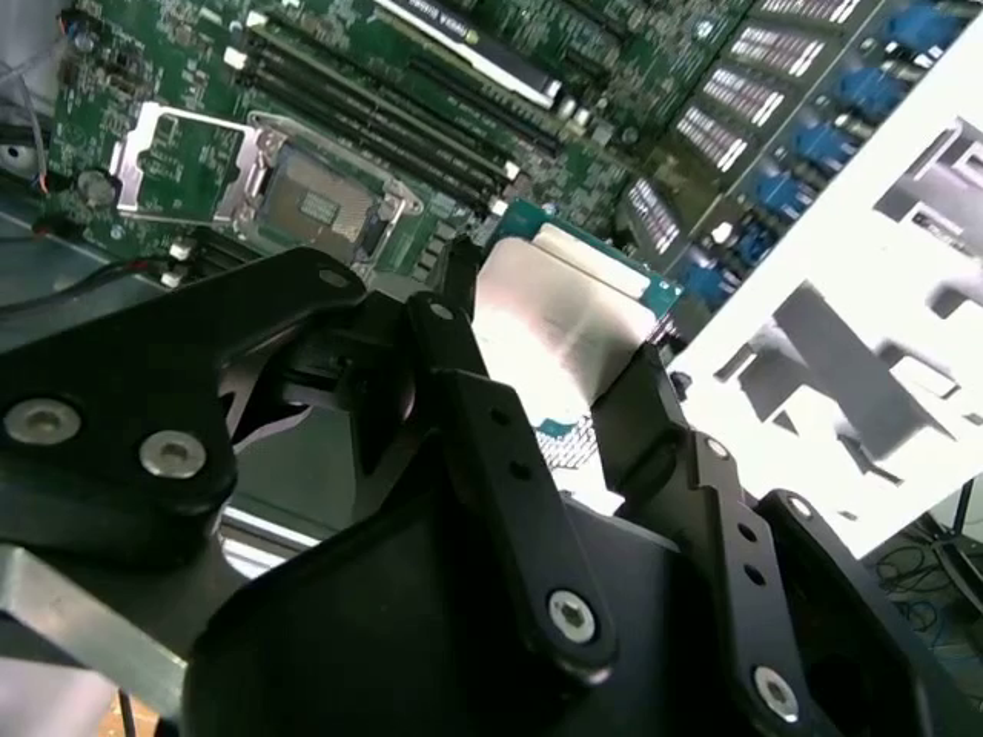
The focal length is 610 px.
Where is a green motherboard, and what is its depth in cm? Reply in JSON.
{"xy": [377, 114], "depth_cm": 31.5}
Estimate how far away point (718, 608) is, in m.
0.080
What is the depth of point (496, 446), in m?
0.084
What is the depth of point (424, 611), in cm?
6.6
